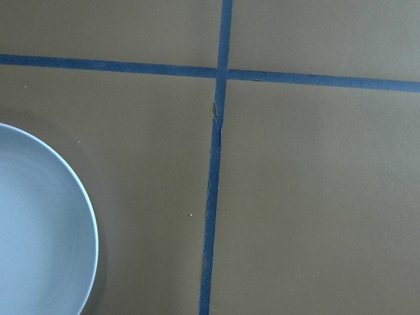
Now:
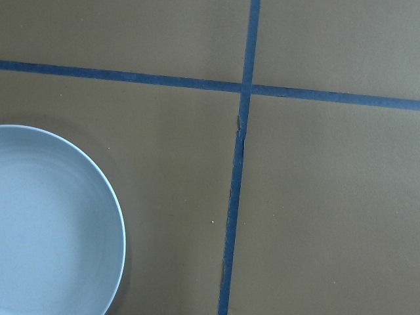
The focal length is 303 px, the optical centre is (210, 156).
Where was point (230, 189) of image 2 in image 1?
[208, 180]
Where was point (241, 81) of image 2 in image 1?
[216, 66]
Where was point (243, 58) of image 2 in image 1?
[217, 41]
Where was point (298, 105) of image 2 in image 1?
[277, 89]
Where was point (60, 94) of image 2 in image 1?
[24, 86]
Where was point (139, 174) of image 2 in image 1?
[112, 168]
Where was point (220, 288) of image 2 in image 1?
[202, 283]
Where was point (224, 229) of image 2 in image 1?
[204, 222]
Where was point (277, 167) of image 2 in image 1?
[257, 155]
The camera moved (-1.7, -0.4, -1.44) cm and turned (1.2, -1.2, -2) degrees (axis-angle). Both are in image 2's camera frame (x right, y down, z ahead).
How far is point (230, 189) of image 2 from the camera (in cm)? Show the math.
Same point in image 1: (208, 180)
Lens distortion: small
Without the rotation = (208, 180) rotated by (-1.2, 1.2, 2) degrees = (213, 186)
Shift in x = 213 − 230 = -17 px
Pixels from centre = 213 − 210 = 3 px
Depth = (focal length × move right − pixels from centre × move ahead) / shift = (303 × (-1.7) − 3 × (-1.44)) / (-17) = (-515.1 − (-4.32)) / (-17) = -510.78 / (-17) = 30.0 cm
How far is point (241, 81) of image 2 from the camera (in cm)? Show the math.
Same point in image 1: (216, 66)
Lens distortion: small
Without the rotation = (216, 66) rotated by (-1.2, 1.2, 2) degrees = (225, 73)
Shift in x = 225 − 241 = -16 px
Pixels from centre = 225 − 210 = 15 px
Depth = (focal length × move right − pixels from centre × move ahead) / shift = (303 × (-1.7) − 15 × (-1.44)) / (-16) = (-515.1 − (-21.6)) / (-16) = -493.5 / (-16) = 30.8 cm
